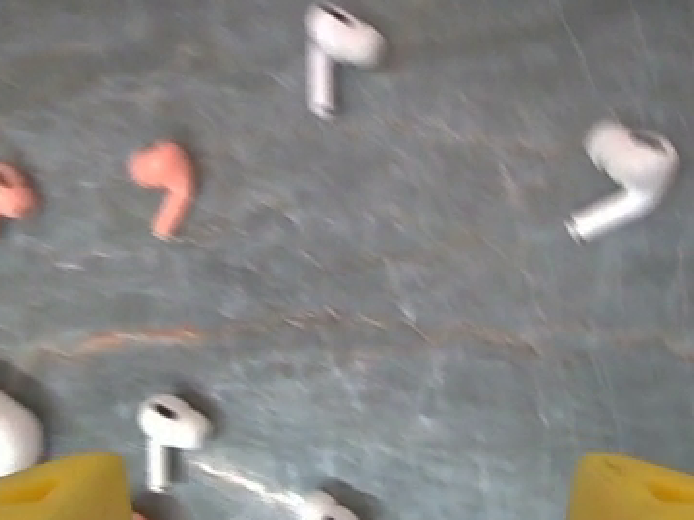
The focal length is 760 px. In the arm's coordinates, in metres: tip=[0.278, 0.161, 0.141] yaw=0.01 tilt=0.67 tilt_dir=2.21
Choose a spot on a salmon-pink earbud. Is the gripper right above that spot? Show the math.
Salmon-pink earbud: at (165, 165)
Where the gripper would land: (543, 360)
Offset right in the picture ≈ -0.118 m
Offset up in the picture ≈ 0.059 m
Picture right, in the arm's axes = (cos(yaw), sin(yaw)) = (cos(0.01), sin(0.01)) = (1.000, 0.010)
Picture up, in the arm's axes = (-sin(yaw), cos(yaw)) = (-0.010, 1.000)
Move = offset right × picture right + offset up × picture up = -0.118 × (1.000, 0.010) + 0.059 × (-0.010, 1.000) = (-0.119, 0.058) m
Goal = tip + move = (0.278, 0.161) + (-0.119, 0.058) = (0.159, 0.219) m
Distance to move = √((-0.119)² + 0.058²) = 0.132 m
Lined up (within 0.02 m)? 0.132 ≥ 0.02, so no
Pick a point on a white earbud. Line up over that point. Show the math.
White earbud: at (640, 159)
Where the gripper would land: (543, 360)
Offset right in the picture ≈ 0.028 m
Offset up in the picture ≈ 0.053 m
Picture right, in the arm's axes = (cos(yaw), sin(yaw)) = (cos(0.01), sin(0.01)) = (1.000, 0.010)
Picture up, in the arm's axes = (-sin(yaw), cos(yaw)) = (-0.010, 1.000)
Move = offset right × picture right + offset up × picture up = 0.028 × (1.000, 0.010) + 0.053 × (-0.010, 1.000) = (0.027, 0.053) m
Goal = tip + move = (0.278, 0.161) + (0.027, 0.053) = (0.305, 0.214) m
Distance to move = √(0.027² + 0.053²) = 0.059 m
Already lined up (within 0.02 m)? 0.059 ≥ 0.02, so no
